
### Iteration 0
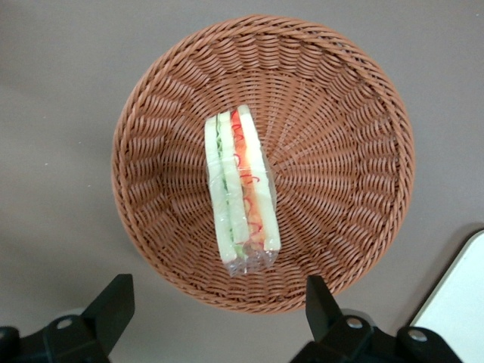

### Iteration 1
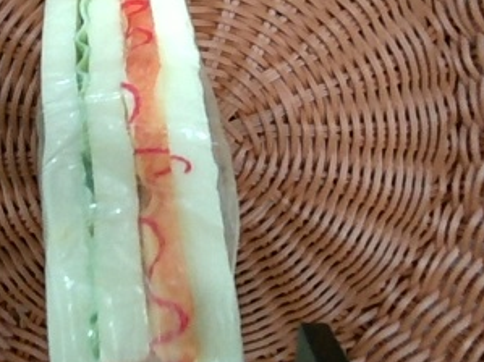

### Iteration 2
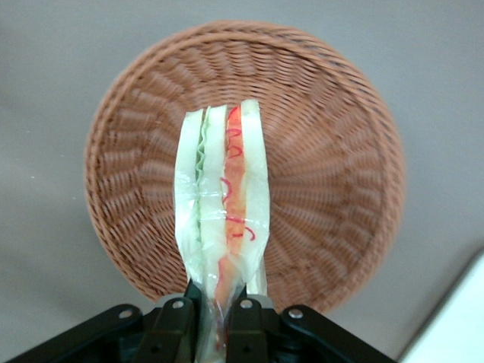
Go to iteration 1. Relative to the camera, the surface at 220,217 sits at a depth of 6.6 in.
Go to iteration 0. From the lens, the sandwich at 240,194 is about 9.3 in away.
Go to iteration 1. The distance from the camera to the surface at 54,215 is 6.6 in.
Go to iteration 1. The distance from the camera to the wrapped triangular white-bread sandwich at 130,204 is 6.4 in.
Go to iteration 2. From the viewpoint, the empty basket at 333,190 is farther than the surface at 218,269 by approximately 6.9 in.
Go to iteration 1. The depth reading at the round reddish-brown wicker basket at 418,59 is 10.1 in.
